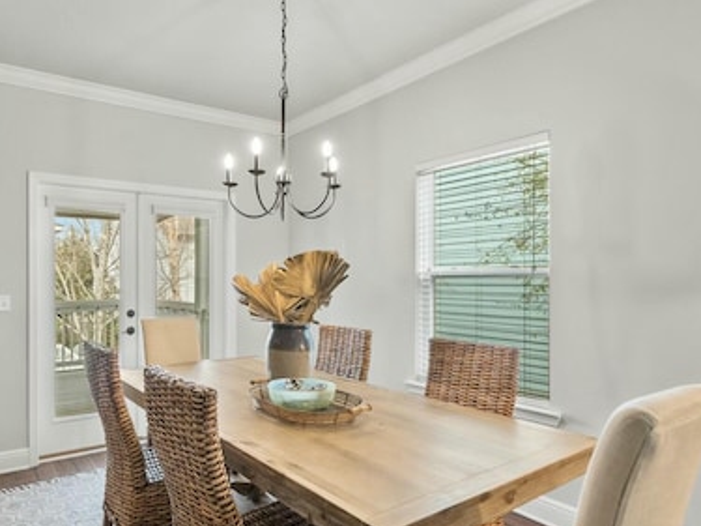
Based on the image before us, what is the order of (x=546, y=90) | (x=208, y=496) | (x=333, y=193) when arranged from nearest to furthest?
(x=208, y=496), (x=546, y=90), (x=333, y=193)

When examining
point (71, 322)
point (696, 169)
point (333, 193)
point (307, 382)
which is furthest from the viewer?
point (333, 193)

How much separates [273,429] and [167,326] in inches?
63.0

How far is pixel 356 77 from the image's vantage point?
3.82 metres

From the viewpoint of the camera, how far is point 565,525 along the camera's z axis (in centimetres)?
281

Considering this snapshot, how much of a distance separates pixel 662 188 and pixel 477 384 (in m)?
1.23

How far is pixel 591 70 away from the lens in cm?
279

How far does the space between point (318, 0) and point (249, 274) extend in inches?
96.0

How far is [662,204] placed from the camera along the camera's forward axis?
2.54 meters

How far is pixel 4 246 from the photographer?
327 centimetres

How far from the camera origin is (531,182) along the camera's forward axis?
10.1 ft

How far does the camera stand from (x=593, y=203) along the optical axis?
109 inches

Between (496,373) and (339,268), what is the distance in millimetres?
836

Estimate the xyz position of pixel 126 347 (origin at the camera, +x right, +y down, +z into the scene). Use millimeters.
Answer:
(-1767, 659, 3833)

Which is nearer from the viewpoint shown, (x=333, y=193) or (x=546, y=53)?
(x=546, y=53)

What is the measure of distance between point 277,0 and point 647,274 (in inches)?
88.5

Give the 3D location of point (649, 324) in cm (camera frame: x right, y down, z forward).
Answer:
(134, 29, 256)

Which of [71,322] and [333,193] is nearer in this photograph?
[71,322]

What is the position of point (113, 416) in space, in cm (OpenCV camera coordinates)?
(-97, 63, 198)

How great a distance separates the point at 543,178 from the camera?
3.02 meters

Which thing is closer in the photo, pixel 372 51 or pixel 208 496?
pixel 208 496

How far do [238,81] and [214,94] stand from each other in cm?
34

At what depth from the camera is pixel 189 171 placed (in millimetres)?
4211
